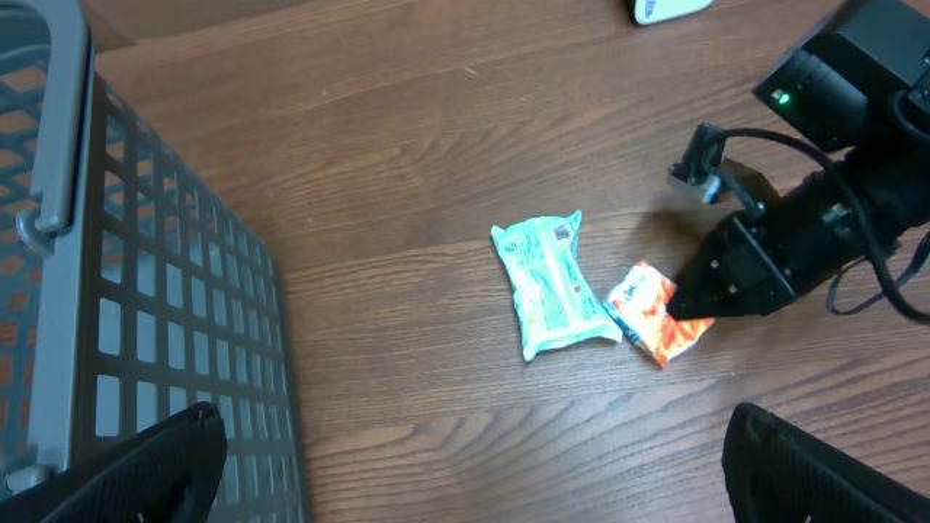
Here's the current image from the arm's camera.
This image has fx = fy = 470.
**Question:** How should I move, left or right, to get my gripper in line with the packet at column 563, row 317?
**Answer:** right

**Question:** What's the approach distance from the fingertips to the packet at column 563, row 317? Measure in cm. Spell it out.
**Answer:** twenty-six centimetres

